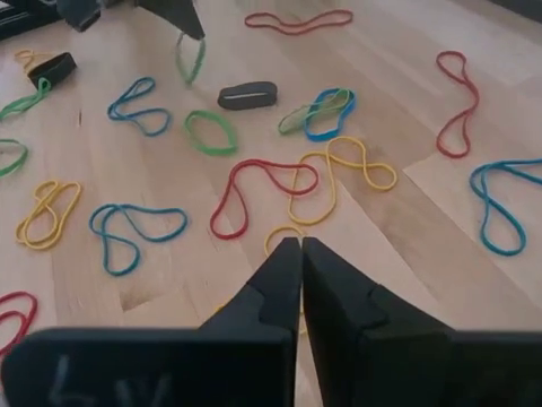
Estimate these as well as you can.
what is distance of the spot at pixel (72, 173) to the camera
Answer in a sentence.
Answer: The range from the camera to the spot at pixel (72, 173) is 34.9 cm.
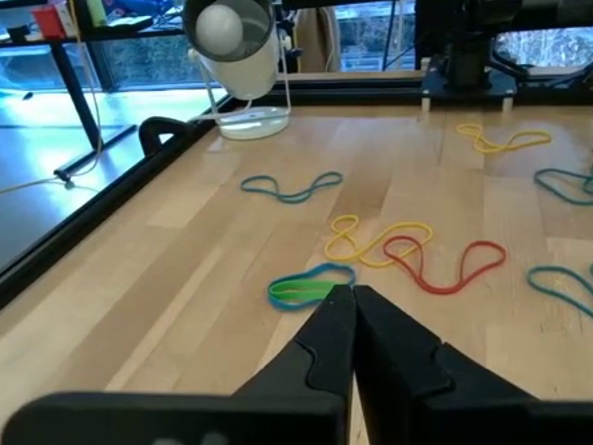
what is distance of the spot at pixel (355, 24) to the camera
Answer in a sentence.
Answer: The range from the camera to the spot at pixel (355, 24) is 294.9 cm.
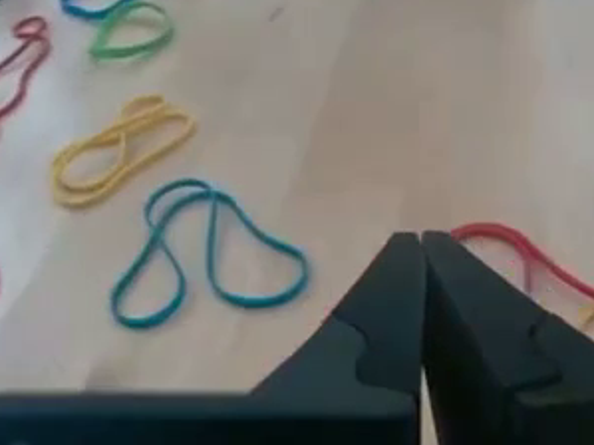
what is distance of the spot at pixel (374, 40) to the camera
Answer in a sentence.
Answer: The range from the camera to the spot at pixel (374, 40) is 34.1 cm.
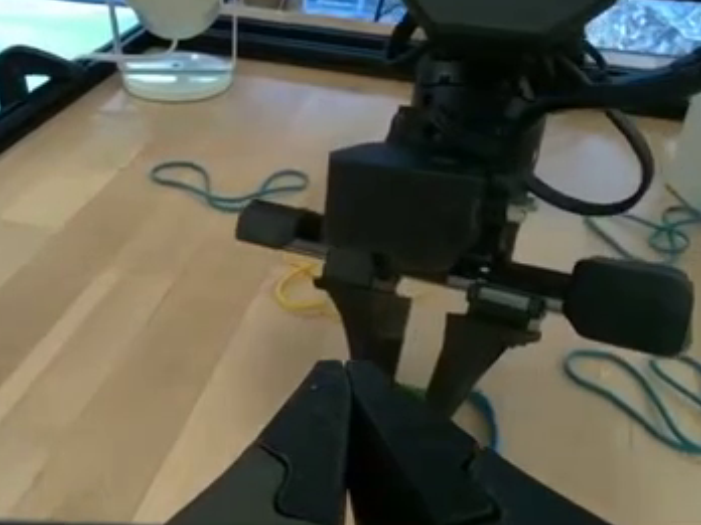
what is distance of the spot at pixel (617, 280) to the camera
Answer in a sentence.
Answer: The range from the camera to the spot at pixel (617, 280) is 23.7 cm.
